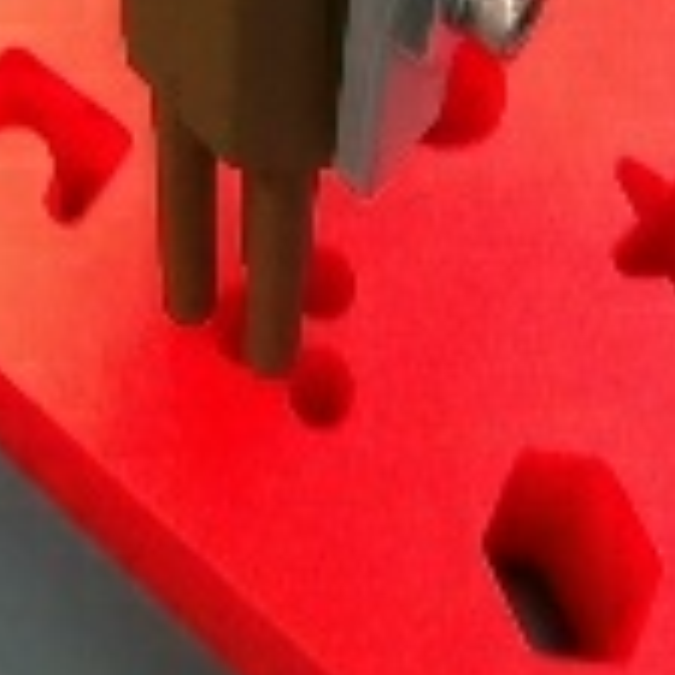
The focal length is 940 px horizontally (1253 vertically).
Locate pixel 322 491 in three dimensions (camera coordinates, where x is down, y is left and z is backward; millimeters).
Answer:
(24, 4, -200)

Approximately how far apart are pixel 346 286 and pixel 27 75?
9.4 centimetres

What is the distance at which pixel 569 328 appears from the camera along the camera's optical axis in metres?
0.22

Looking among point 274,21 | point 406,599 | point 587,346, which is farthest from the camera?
point 587,346

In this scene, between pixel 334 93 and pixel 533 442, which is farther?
pixel 533 442

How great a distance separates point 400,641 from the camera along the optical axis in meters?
0.19

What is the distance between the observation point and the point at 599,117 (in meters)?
0.24

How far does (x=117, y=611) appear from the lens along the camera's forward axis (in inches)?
9.21

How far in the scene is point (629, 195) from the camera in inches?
9.72

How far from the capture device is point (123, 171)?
222 mm

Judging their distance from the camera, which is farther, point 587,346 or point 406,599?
point 587,346

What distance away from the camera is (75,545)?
23.8cm

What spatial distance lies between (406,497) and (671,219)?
0.10 m

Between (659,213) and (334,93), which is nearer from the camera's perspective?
(334,93)

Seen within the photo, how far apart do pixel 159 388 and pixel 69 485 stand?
0.04m

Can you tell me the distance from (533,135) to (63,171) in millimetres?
125

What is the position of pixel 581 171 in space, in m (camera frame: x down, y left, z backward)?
(-0.031, -0.059, -0.238)

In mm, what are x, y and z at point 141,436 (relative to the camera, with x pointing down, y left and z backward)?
(16, 42, -199)

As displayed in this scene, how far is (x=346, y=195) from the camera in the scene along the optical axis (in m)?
0.23

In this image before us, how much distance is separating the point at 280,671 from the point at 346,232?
0.07m

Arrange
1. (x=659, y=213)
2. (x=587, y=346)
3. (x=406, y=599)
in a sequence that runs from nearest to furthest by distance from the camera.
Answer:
1. (x=406, y=599)
2. (x=587, y=346)
3. (x=659, y=213)

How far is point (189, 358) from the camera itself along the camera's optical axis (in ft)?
0.68

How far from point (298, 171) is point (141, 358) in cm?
7.7
